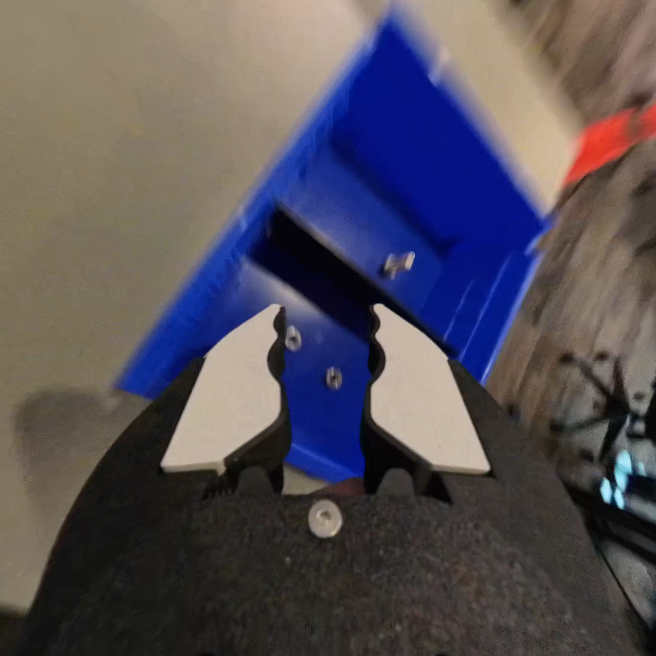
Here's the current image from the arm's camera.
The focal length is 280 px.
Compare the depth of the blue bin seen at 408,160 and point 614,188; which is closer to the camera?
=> The blue bin seen at 408,160
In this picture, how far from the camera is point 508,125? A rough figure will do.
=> 371 mm
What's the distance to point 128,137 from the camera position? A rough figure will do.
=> 211 mm
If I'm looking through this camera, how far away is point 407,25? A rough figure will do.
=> 181 mm
